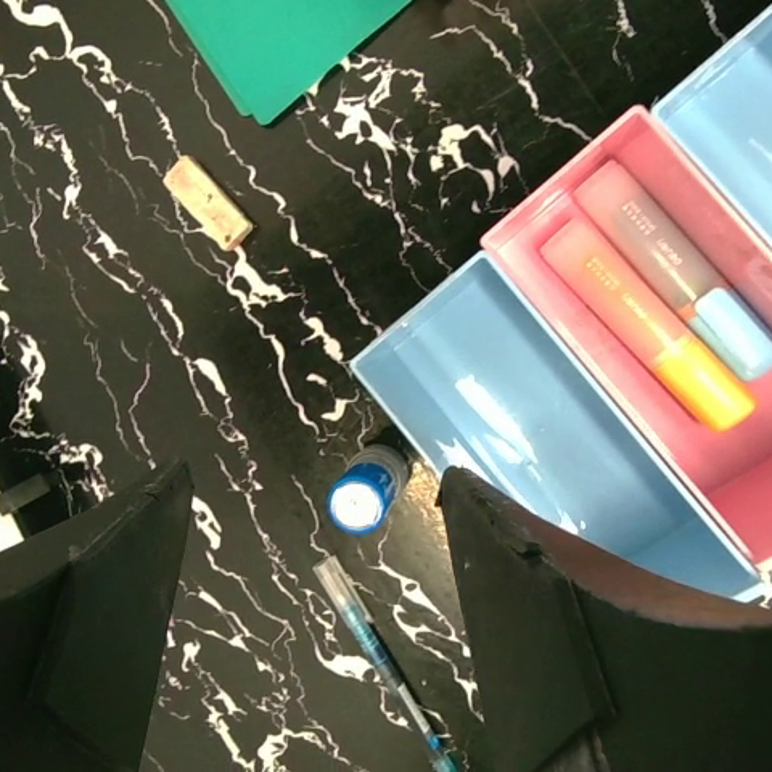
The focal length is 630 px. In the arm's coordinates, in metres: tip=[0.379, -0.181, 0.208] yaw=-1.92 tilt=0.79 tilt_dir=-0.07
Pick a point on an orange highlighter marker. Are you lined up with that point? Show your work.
Orange highlighter marker: at (578, 253)
Spot straight below the gripper: (401, 405)
Gap right in the image ≈ 0.075 m
Gap up in the image ≈ 0.070 m
Image right, in the arm's axes = (cos(yaw), sin(yaw)) = (cos(-1.92), sin(-1.92)) = (-0.342, -0.940)
Image up, in the arm's axes = (-sin(yaw), cos(yaw)) = (0.940, -0.342)
Move = gap right · image right + gap up · image up = 0.075 · (-0.342, -0.940) + 0.070 · (0.940, -0.342) = (0.040, -0.094) m
Goal = tip + move = (0.379, -0.181) + (0.040, -0.094) = (0.419, -0.275) m
Distance to move = √(0.040² + (-0.094)²) = 0.102 m
Lined up (within 0.02 m)? 0.102 ≥ 0.02, so no
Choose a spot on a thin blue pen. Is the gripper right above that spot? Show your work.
Thin blue pen: at (340, 587)
Spot straight below the gripper: (401, 405)
Gap right in the image ≈ -0.040 m
Gap up in the image ≈ -0.113 m
Image right, in the arm's axes = (cos(yaw), sin(yaw)) = (cos(-1.92), sin(-1.92)) = (-0.342, -0.940)
Image up, in the arm's axes = (-sin(yaw), cos(yaw)) = (0.940, -0.342)
Move = gap right · image right + gap up · image up = -0.040 · (-0.342, -0.940) + (-0.113) · (0.940, -0.342) = (-0.093, 0.076) m
Goal = tip + move = (0.379, -0.181) + (-0.093, 0.076) = (0.286, -0.105) m
Distance to move = √((-0.093)² + 0.076²) = 0.120 m
Lined up (within 0.02 m)? 0.120 ≥ 0.02, so no
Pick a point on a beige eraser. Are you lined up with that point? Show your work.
Beige eraser: at (185, 180)
Spot straight below the gripper: (401, 405)
Gap right in the image ≈ -0.129 m
Gap up in the image ≈ 0.113 m
Image right, in the arm's axes = (cos(yaw), sin(yaw)) = (cos(-1.92), sin(-1.92)) = (-0.342, -0.940)
Image up, in the arm's axes = (-sin(yaw), cos(yaw)) = (0.940, -0.342)
Move = gap right · image right + gap up · image up = -0.129 · (-0.342, -0.940) + 0.113 · (0.940, -0.342) = (0.150, 0.083) m
Goal = tip + move = (0.379, -0.181) + (0.150, 0.083) = (0.529, -0.098) m
Distance to move = √(0.150² + 0.083²) = 0.171 m
Lined up (within 0.02 m)? 0.171 ≥ 0.02, so no
